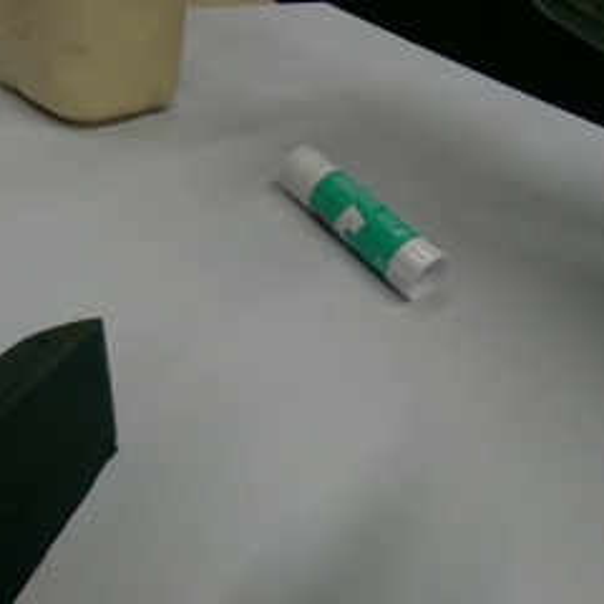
Q1. To get the beige cup more centred, should the arm rotate the camera a bit right? Return JSON.
A1. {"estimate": "no"}

Q2. Does moving the beige cup to the image centre require increasing its x-coordinate? Return JSON.
A2. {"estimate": "yes"}

